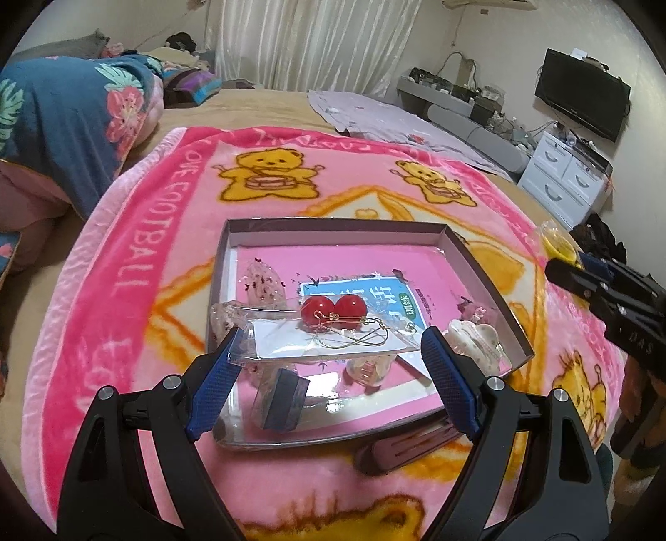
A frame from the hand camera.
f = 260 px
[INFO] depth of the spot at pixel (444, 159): 72 cm
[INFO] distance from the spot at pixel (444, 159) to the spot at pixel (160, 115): 90 cm
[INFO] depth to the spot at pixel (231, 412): 16 cm
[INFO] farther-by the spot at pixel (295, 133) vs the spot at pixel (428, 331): 46 cm
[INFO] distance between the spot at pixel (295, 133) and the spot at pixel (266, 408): 60 cm
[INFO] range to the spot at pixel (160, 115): 54 cm
